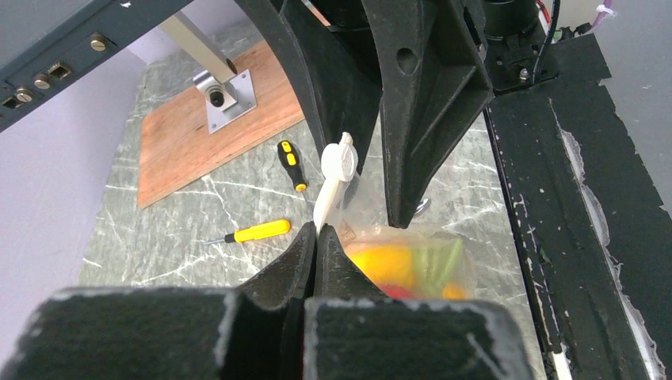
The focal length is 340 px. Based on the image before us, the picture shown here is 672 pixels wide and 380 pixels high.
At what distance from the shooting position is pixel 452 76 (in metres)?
0.15

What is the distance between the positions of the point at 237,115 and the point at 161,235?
234mm

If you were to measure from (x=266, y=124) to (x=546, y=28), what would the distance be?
0.40m

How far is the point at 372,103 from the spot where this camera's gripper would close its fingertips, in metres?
0.08

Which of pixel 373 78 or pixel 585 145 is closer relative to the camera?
pixel 373 78

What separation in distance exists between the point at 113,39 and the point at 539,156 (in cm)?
41.9

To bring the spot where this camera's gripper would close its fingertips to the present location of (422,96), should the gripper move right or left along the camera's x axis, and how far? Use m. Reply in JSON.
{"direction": "right", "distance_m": 0.042}

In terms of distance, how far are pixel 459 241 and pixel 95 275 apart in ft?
1.96

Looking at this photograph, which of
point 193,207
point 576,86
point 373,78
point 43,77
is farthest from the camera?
point 193,207

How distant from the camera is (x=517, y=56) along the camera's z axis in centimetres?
40.0

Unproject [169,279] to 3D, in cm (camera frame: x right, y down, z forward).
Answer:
(-24.8, 13.0, 51.1)

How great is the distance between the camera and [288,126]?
52.6cm

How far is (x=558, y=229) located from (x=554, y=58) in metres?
0.20

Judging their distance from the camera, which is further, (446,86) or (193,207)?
(193,207)

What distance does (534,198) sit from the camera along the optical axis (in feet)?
1.13

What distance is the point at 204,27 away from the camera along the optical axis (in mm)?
743

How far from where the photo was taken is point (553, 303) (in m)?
0.30

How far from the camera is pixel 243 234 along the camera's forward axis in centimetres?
46.5

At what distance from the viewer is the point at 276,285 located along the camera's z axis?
8.2 cm

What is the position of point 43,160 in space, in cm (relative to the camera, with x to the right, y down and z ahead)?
(-51.5, -5.7, 59.8)

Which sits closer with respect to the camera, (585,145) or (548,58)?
(585,145)

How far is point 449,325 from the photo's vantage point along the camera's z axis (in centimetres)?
3.2

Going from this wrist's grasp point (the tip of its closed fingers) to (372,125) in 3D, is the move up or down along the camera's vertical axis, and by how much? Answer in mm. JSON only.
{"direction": "up", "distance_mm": 55}

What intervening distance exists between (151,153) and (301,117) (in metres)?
0.32

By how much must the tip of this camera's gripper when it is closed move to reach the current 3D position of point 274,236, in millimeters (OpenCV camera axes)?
(-75, 42, 312)

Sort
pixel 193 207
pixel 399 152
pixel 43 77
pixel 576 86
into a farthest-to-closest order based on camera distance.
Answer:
pixel 193 207, pixel 576 86, pixel 43 77, pixel 399 152

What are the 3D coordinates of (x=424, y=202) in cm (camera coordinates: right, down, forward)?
(10.2, 1.1, 39.2)
